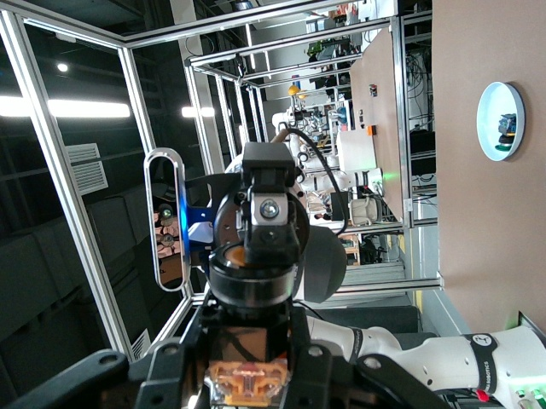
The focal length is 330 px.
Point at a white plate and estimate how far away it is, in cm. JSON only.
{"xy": [501, 98], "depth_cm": 75.2}
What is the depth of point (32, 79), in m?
0.875
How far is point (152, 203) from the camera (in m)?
0.261
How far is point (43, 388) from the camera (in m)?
0.098
